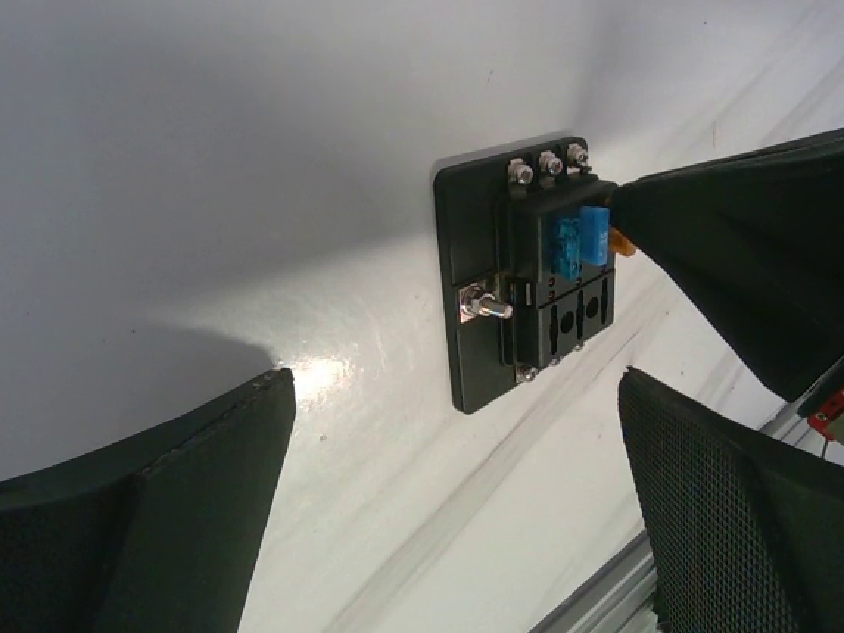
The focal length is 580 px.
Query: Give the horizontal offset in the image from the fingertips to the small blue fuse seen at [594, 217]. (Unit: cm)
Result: right: 5.1 centimetres
